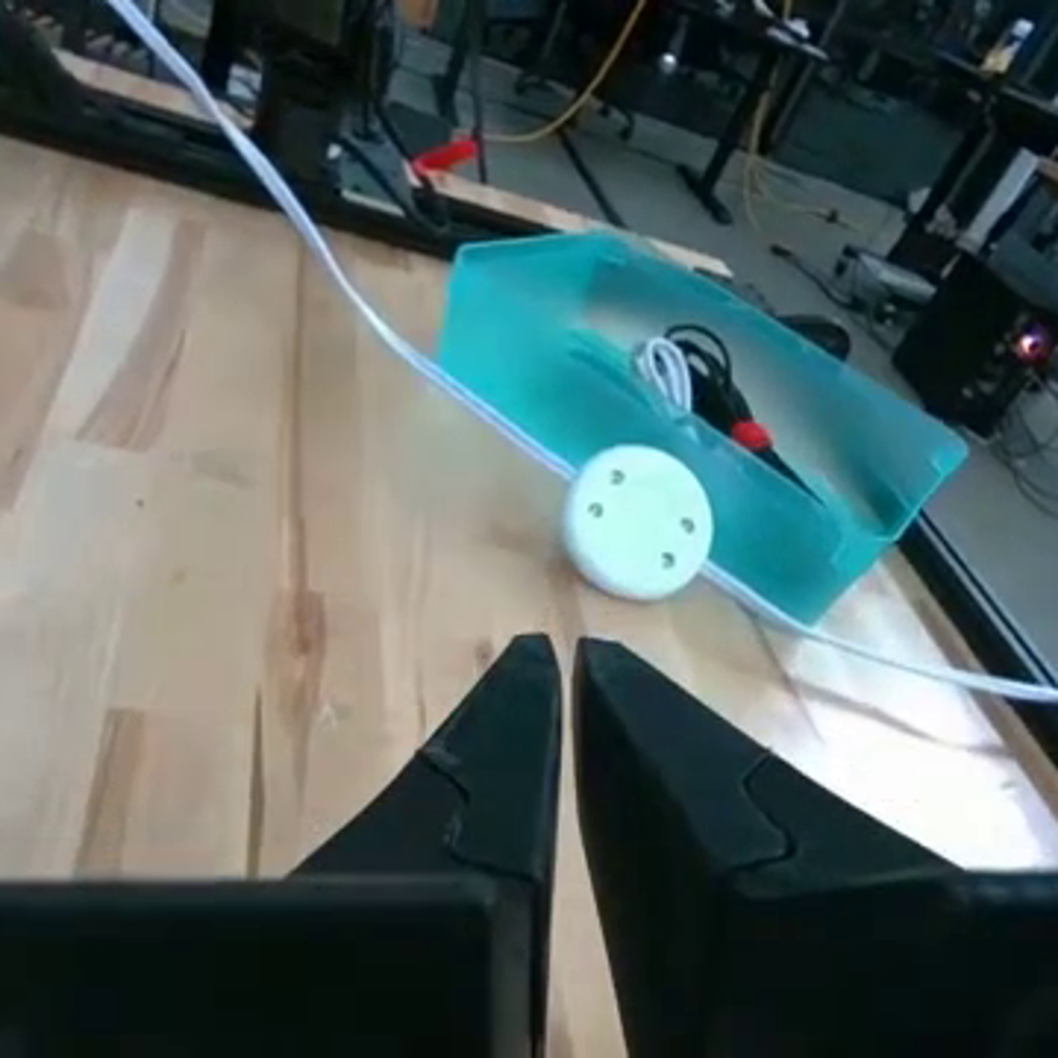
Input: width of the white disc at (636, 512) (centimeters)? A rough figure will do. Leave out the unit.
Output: 7
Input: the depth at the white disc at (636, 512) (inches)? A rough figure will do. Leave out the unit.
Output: 17
